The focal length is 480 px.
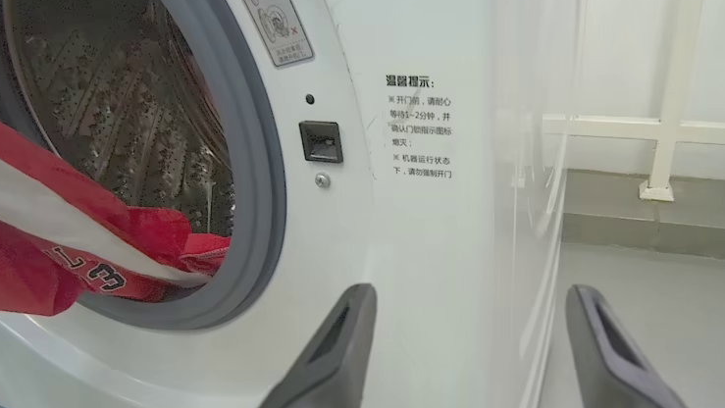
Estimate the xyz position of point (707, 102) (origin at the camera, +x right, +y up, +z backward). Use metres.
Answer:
(0.704, 0.213, -0.877)

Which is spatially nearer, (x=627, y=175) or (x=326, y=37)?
(x=326, y=37)

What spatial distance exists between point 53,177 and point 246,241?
0.106 meters

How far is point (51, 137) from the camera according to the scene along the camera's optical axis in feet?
1.598

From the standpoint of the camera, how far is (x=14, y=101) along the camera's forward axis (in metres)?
0.457

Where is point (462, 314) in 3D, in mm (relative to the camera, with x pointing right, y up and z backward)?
(51, -58, -243)

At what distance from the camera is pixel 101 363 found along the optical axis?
1.539 ft

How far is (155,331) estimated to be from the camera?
419 millimetres

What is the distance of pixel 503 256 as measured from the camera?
236mm

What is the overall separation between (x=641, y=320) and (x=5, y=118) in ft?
2.771

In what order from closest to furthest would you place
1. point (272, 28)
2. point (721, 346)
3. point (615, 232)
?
point (272, 28) → point (721, 346) → point (615, 232)

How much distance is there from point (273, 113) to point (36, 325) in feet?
1.191

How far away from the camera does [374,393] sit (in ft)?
0.998

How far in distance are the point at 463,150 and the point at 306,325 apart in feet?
0.603

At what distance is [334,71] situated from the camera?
0.770ft

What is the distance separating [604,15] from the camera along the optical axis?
0.878m

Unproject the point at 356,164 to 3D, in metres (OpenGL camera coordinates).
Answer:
(-0.003, 0.020, -0.253)

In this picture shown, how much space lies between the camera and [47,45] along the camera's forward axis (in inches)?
19.67

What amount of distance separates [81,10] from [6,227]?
331 millimetres

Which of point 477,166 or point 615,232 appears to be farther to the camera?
point 615,232

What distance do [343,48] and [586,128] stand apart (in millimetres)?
865

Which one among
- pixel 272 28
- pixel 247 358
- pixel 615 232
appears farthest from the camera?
pixel 615 232

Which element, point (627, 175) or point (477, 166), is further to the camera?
point (627, 175)
